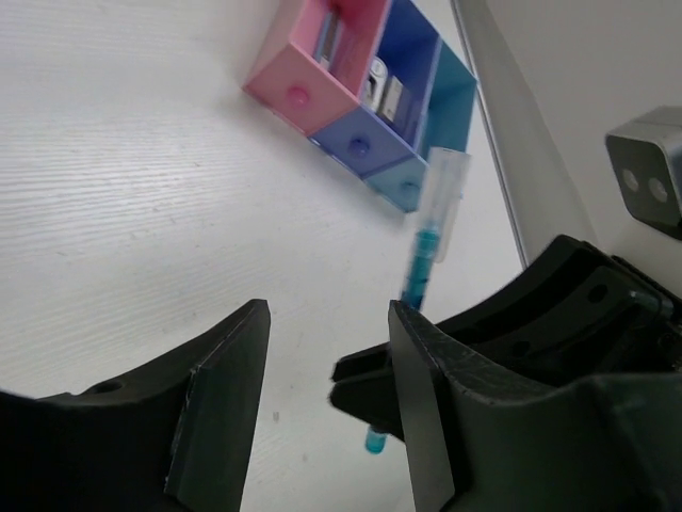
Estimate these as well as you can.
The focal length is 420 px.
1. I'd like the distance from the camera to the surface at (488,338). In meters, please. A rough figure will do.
0.18
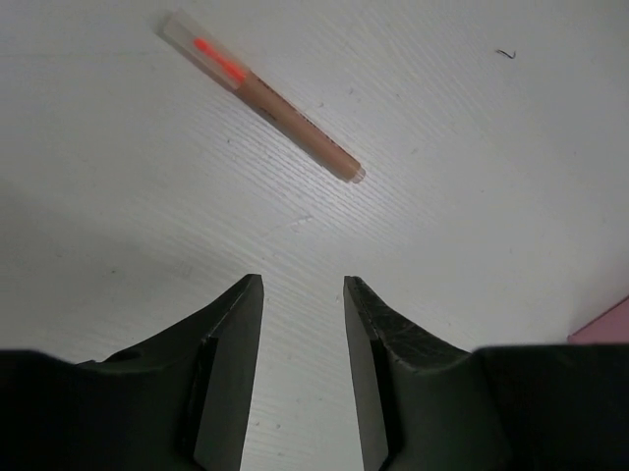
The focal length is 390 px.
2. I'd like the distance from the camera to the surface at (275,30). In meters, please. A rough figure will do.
0.19
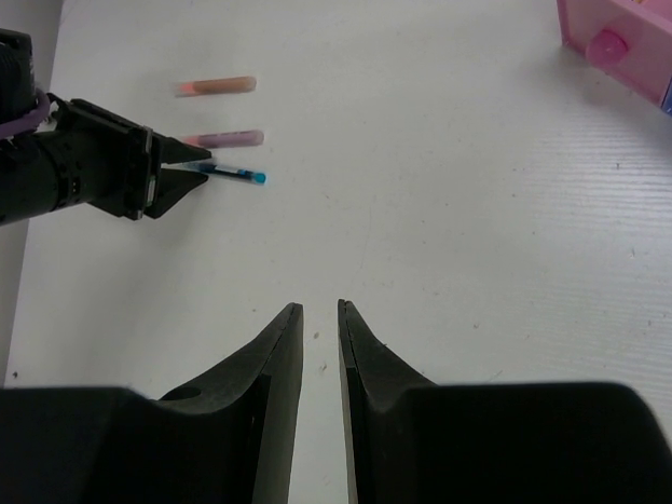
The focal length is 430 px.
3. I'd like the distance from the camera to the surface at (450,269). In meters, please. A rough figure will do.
0.30
